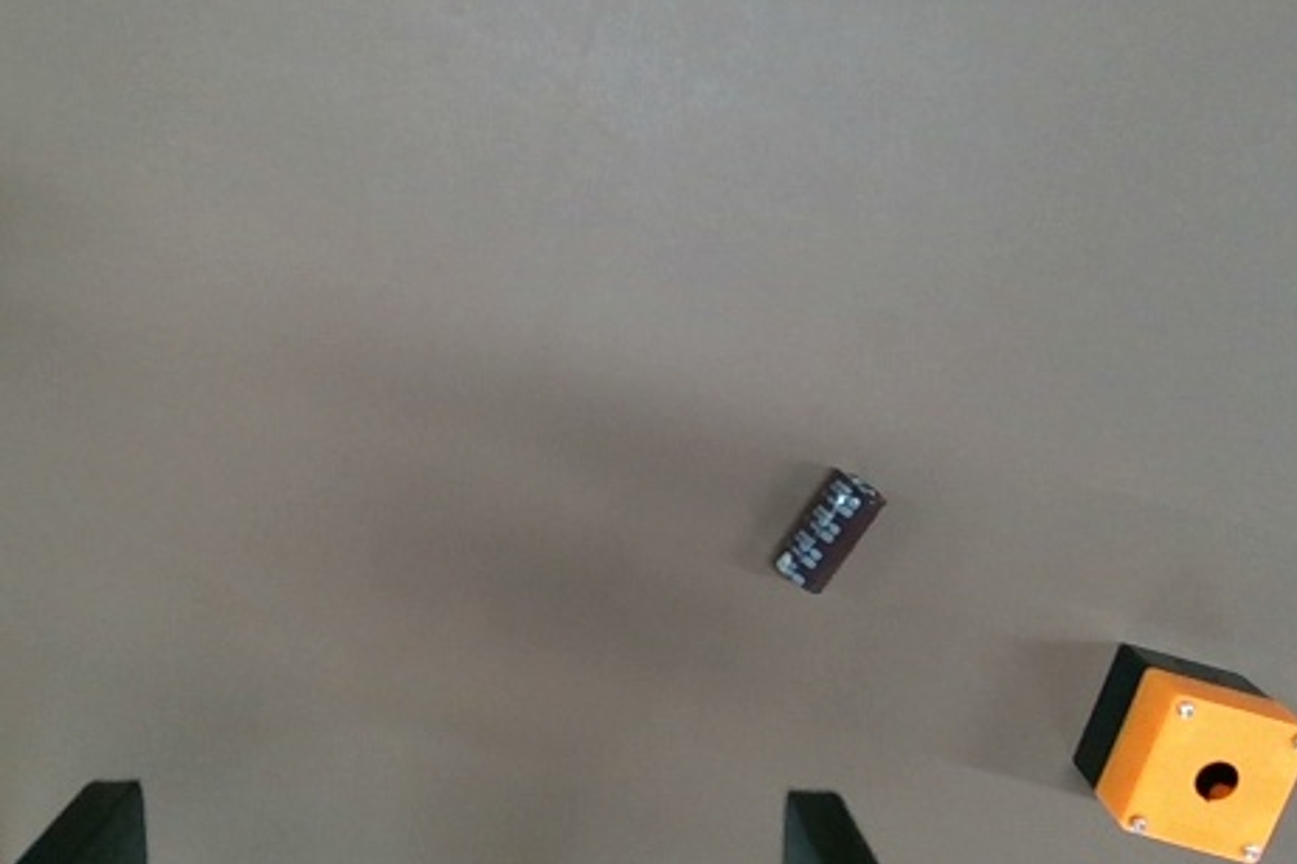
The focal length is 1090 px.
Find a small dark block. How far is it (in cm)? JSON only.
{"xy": [842, 507], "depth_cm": 55.6}
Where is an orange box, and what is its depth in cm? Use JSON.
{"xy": [1194, 755], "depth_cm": 53.1}
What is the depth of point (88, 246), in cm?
58.3
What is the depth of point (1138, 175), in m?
0.535
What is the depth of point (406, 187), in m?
0.564
